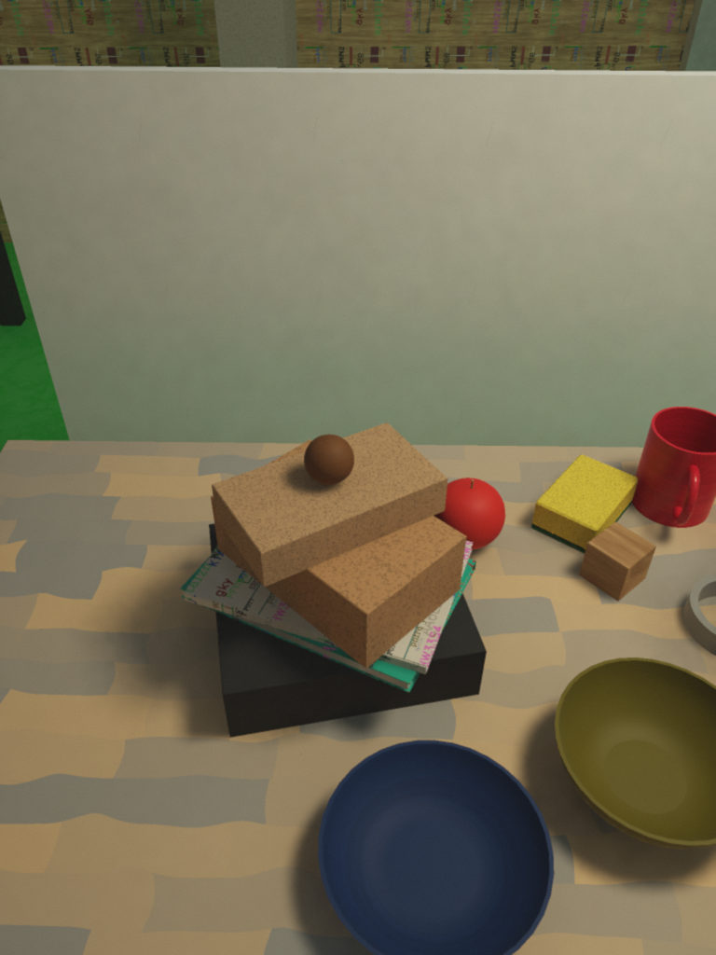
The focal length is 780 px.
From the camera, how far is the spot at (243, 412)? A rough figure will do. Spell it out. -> one hundred seventeen centimetres
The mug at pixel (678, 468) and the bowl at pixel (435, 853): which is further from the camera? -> the mug
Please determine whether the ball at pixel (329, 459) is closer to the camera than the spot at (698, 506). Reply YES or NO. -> YES
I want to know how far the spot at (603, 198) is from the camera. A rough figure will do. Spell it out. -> ninety-six centimetres
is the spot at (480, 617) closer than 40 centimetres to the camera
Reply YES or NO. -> NO
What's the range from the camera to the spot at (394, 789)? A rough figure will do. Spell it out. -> sixty centimetres
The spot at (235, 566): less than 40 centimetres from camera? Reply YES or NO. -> NO
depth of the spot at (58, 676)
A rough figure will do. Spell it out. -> seventy centimetres
